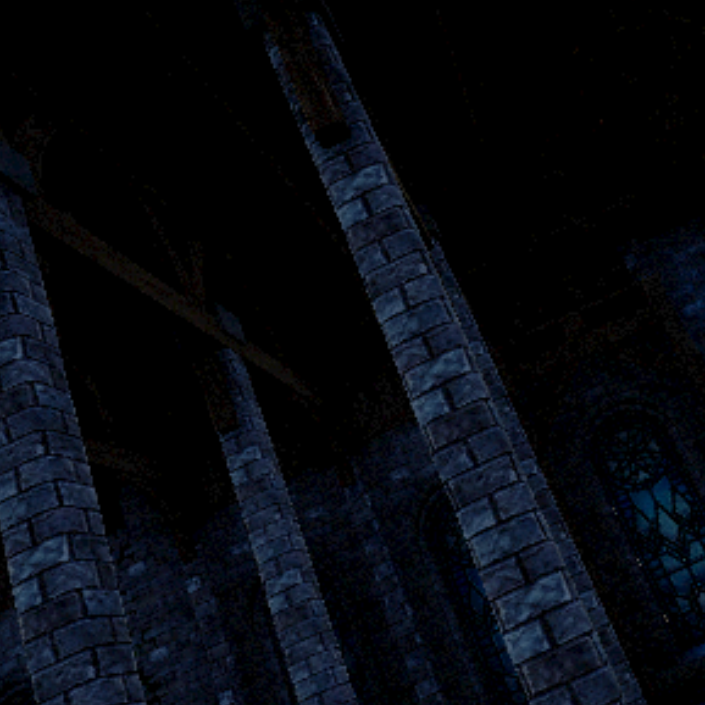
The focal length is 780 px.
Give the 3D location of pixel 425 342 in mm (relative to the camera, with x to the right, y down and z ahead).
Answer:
(540, -58, 5390)

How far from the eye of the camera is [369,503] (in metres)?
13.2

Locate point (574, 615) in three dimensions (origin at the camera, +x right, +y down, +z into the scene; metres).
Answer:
(1.35, 1.60, 4.48)

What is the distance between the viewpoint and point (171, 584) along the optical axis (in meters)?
14.0

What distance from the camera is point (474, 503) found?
493 centimetres

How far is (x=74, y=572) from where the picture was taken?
5.81 metres

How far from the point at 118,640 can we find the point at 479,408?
3.01 meters

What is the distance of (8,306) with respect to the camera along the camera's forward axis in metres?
6.72

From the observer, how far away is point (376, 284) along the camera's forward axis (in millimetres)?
5668

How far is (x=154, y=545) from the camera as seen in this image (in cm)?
1440

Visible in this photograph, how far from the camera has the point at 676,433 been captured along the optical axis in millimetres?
11718

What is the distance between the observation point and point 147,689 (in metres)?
13.6

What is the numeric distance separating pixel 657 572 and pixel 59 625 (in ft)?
30.0

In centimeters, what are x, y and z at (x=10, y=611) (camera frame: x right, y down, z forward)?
(-571, 455, 1496)
